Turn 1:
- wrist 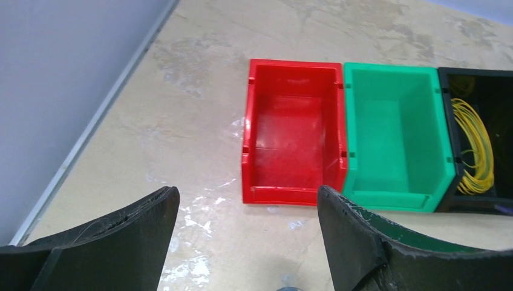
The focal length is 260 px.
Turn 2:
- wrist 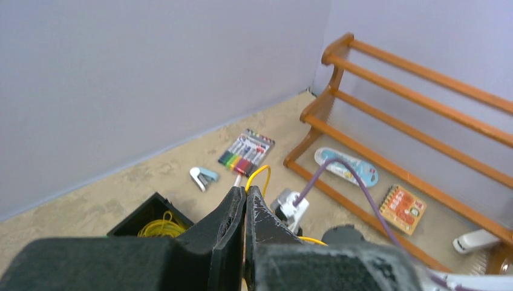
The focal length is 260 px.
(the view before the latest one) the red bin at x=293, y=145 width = 120 mm.
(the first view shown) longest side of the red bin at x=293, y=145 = 181 mm.
